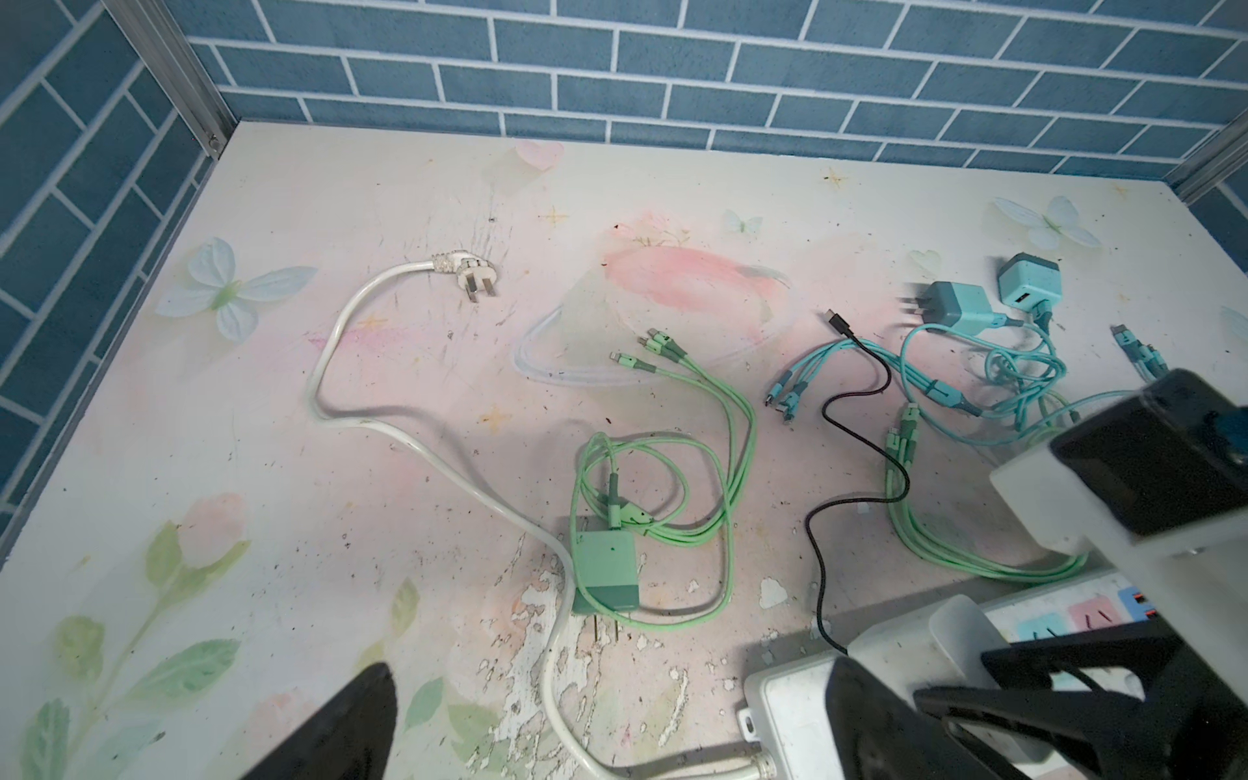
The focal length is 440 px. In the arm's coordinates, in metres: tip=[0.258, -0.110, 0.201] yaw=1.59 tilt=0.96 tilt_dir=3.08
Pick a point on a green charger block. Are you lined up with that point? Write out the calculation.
Green charger block: pixel (604, 561)
Going straight down, the gripper lands at: (566, 678)
Offset right in the picture ≈ 0.020 m
Offset up in the picture ≈ 0.059 m
Picture right, in the arm's axes = (cos(yaw), sin(yaw)) = (cos(1.59), sin(1.59)) = (-0.019, 1.000)
Picture up, in the arm's axes = (-sin(yaw), cos(yaw)) = (-1.000, -0.019)
Move = offset right · picture right + offset up · picture up = 0.020 · (-0.019, 1.000) + 0.059 · (-1.000, -0.019) = (-0.059, 0.019) m
Target = tip + move = (0.258, -0.110) + (-0.059, 0.019) = (0.199, -0.091) m
Length of the move = √((-0.059)² + 0.019²) = 0.062 m
Lined up (within 0.02 m)? 0.062 ≥ 0.02, so no
